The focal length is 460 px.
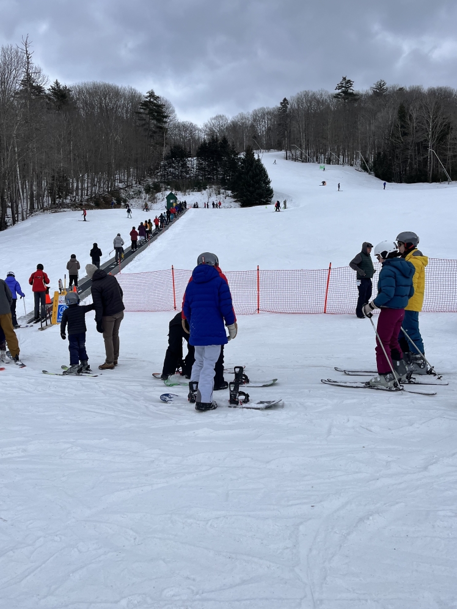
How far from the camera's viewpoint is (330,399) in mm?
5151

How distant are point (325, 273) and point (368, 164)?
60.5 m

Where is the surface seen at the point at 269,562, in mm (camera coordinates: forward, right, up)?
(2416, 219, -1370)

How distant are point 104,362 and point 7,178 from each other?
35454 mm

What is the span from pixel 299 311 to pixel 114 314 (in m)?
7.01

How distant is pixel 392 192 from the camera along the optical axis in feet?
119

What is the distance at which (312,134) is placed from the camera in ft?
263

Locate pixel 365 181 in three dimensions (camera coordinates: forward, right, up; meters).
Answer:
(61.53, 18.40, 16.55)

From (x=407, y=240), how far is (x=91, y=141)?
56051mm

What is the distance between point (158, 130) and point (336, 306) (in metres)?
68.4

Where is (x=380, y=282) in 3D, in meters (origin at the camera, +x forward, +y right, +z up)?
(5.34, 1.77, 0.26)

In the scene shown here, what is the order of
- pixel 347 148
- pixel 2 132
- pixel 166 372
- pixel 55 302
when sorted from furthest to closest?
1. pixel 347 148
2. pixel 2 132
3. pixel 55 302
4. pixel 166 372

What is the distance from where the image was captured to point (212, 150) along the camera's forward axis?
2532 inches

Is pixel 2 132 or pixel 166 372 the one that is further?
pixel 2 132

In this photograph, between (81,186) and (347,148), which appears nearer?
(81,186)

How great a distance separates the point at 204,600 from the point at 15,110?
41789 mm

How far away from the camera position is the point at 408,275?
5342 millimetres

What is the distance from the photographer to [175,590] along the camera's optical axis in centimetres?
221

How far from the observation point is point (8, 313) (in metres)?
7.77

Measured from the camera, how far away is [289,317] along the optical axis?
12.5 metres

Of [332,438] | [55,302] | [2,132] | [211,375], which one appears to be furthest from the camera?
[2,132]

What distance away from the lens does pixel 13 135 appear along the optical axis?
3562 cm
